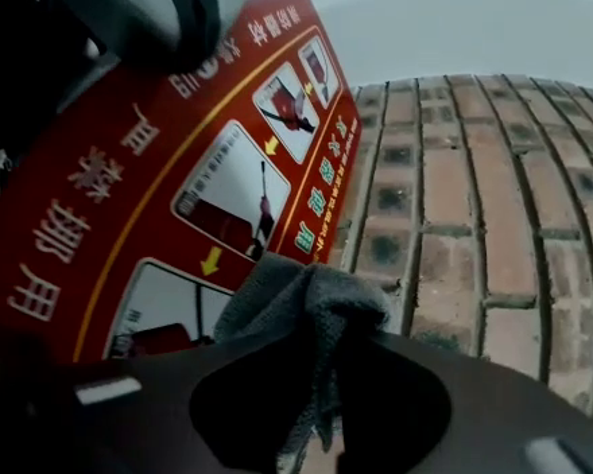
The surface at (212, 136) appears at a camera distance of 9 cm.
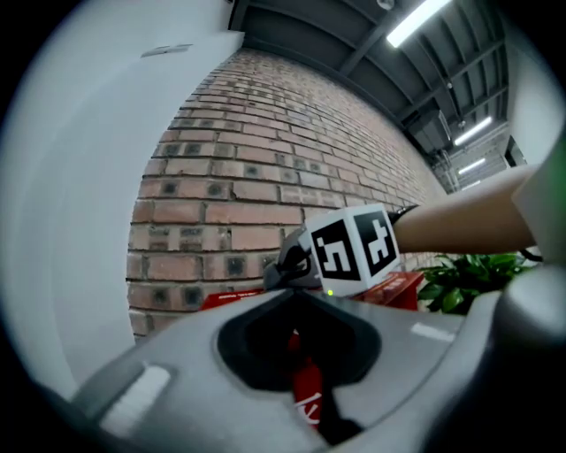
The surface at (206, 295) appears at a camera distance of 22 cm.
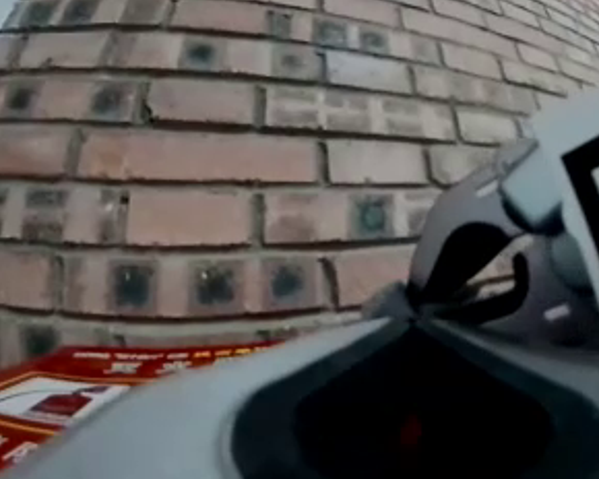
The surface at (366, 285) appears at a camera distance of 30 cm.
